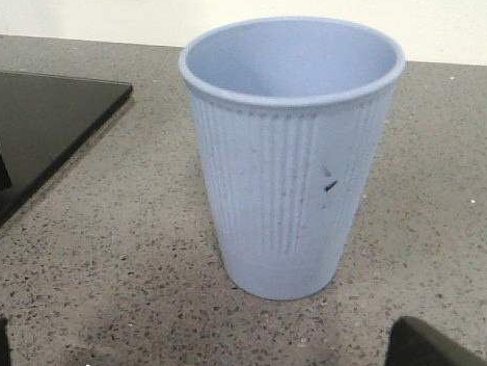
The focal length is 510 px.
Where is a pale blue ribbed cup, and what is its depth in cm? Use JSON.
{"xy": [314, 145], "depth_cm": 16.7}
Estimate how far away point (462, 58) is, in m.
0.43
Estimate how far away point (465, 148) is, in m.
0.33
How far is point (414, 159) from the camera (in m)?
0.32
